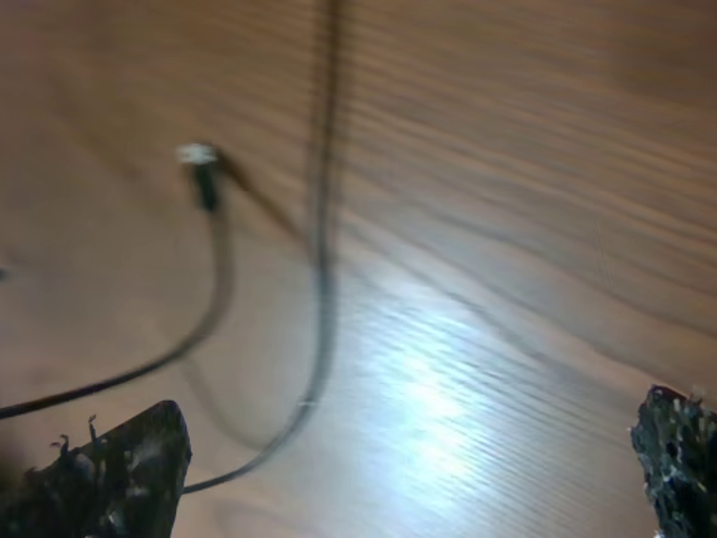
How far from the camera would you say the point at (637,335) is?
20.1 cm

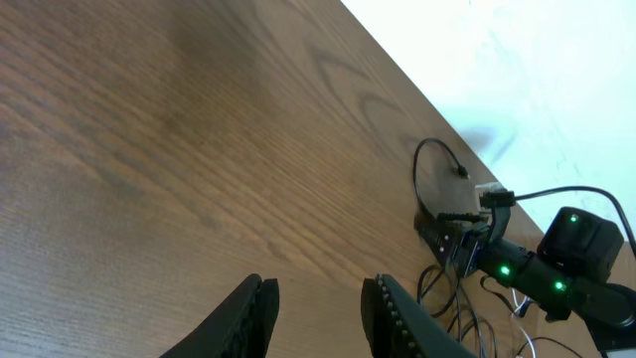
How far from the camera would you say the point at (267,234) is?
35.6 cm

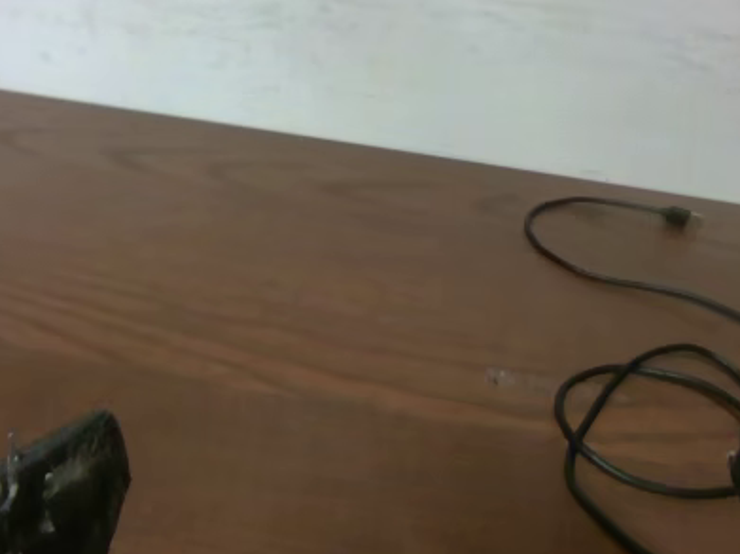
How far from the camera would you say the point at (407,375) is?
35.4 cm

